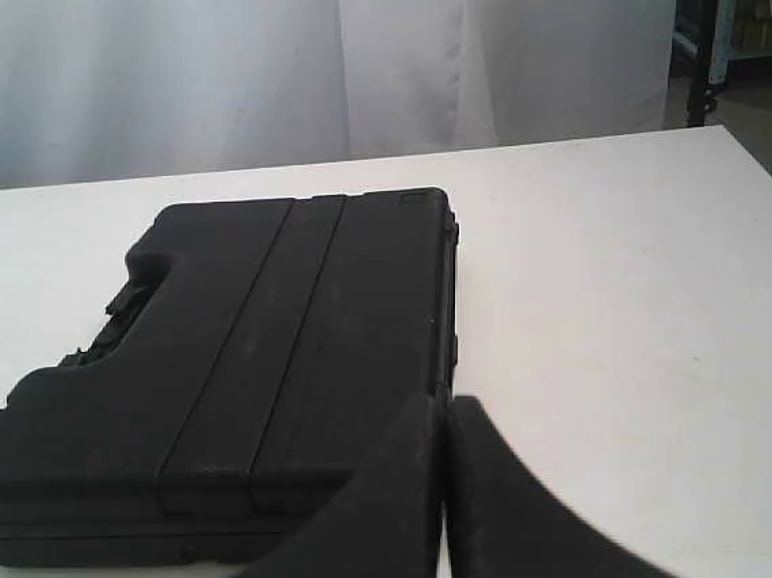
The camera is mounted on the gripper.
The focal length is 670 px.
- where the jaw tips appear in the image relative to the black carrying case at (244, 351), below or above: below
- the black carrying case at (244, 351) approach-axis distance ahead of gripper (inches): 8
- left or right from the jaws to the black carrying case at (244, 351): left
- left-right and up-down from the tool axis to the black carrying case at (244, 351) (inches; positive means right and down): (-4, 3)
